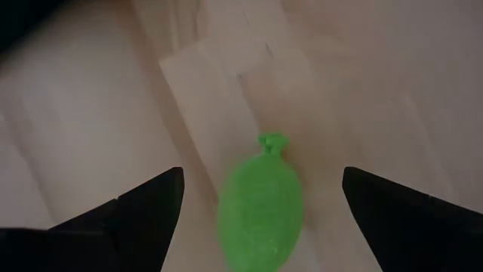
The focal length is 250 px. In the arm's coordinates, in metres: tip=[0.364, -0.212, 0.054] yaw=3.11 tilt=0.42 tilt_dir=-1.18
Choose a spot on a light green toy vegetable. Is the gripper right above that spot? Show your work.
Light green toy vegetable: at (259, 208)
Spot straight below the gripper: (271, 173)
Gap right in the picture ≈ -0.006 m
Gap up in the picture ≈ -0.019 m
Picture right, in the arm's axes = (cos(yaw), sin(yaw)) = (cos(3.11), sin(3.11)) = (-1.000, 0.032)
Picture up, in the arm's axes = (-sin(yaw), cos(yaw)) = (-0.032, -1.000)
Move = gap right × picture right + gap up × picture up = -0.006 × (-1.000, 0.032) + (-0.019) × (-0.032, -1.000) = (0.007, 0.019) m
Target = tip + move = (0.364, -0.212) + (0.007, 0.019) = (0.371, -0.193) m
Distance to move = √(0.007² + 0.019²) = 0.02025 m
Lined up (within 0.02 m)? 0.02025 ≥ 0.02, so no
